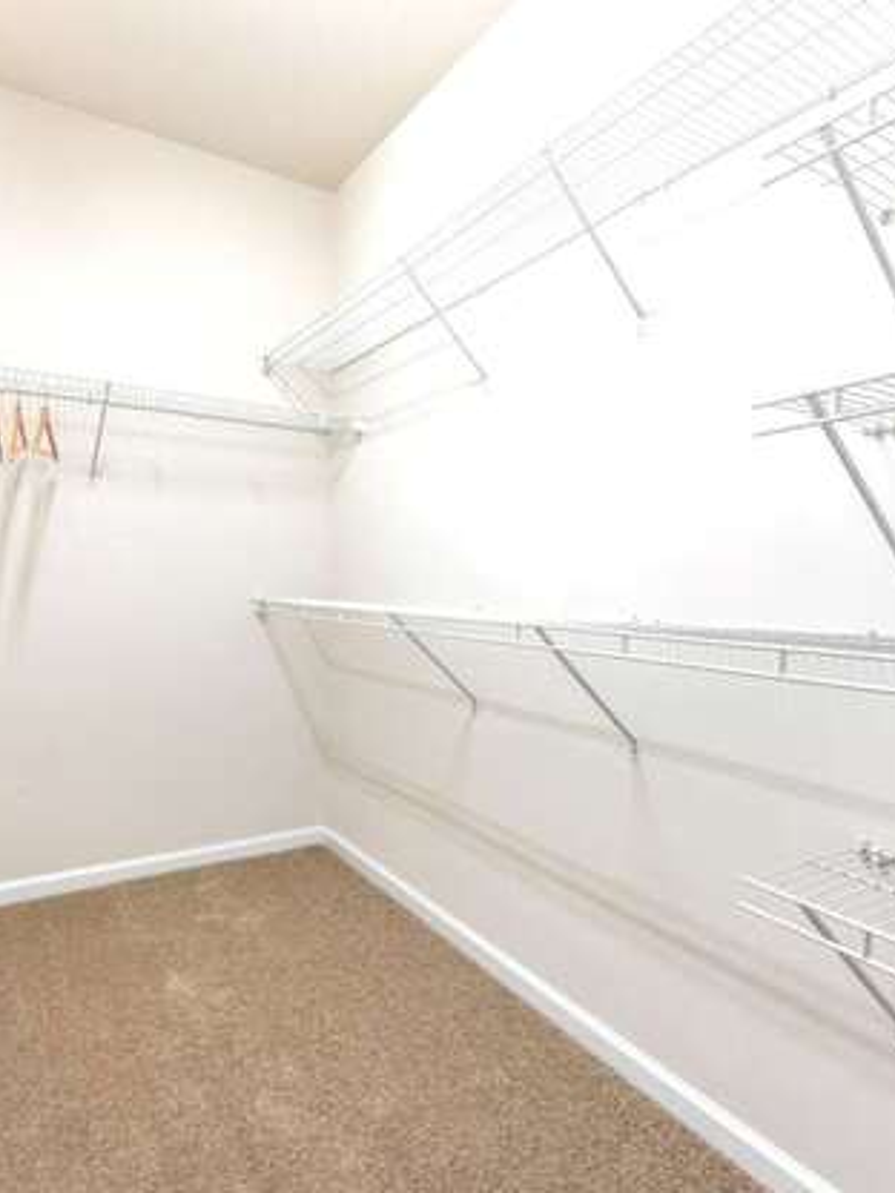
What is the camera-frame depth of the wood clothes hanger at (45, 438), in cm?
252.8
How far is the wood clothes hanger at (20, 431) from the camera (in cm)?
250.0
